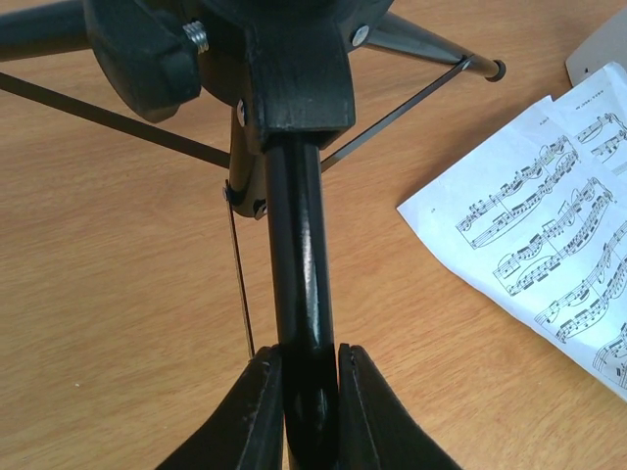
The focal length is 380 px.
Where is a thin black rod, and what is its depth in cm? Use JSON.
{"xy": [292, 159], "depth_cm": 8.5}
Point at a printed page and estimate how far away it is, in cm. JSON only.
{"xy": [525, 217], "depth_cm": 30.3}
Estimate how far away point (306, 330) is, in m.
0.08
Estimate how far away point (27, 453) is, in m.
0.22
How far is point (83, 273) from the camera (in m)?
0.26
